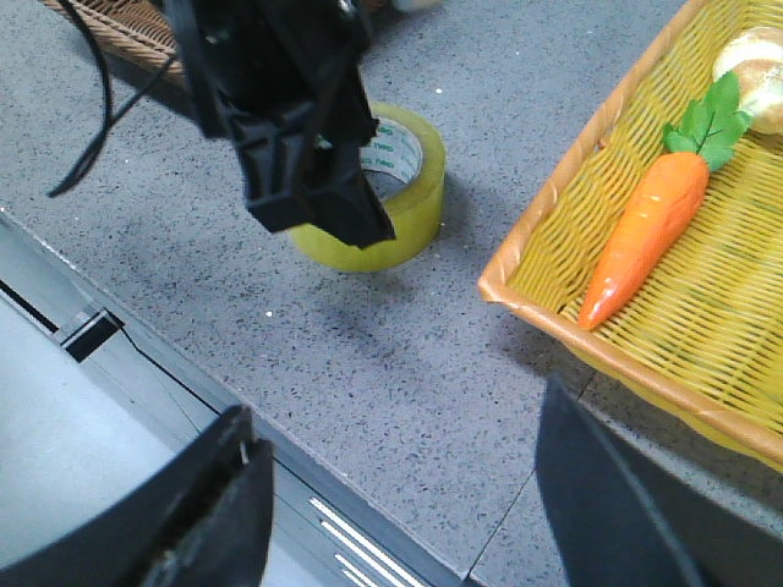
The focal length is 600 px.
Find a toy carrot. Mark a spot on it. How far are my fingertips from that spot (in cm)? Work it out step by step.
Where the fingertips would meet: pixel (403, 444), depth ≈ 11.7 cm
Toy carrot: pixel (664, 202), depth ≈ 36.0 cm
Forward = object depth - fingertip depth = 36.0 - 11.7 = 24.3 cm
Right of the fingertips ≈ 16.2 cm
Down from the fingertips ≈ -7.8 cm
Straight-line distance = sqrt(forward^2 + right^2 + down^2) = sqrt(24.3^2 + 16.2^2 + (-7.8)^2) = 30.2 cm
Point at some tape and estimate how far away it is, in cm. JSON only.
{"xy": [406, 149], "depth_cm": 40.5}
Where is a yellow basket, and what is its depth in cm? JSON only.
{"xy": [694, 345], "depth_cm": 34.3}
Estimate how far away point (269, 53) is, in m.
0.228
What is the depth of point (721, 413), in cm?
25.8
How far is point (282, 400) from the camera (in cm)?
33.7
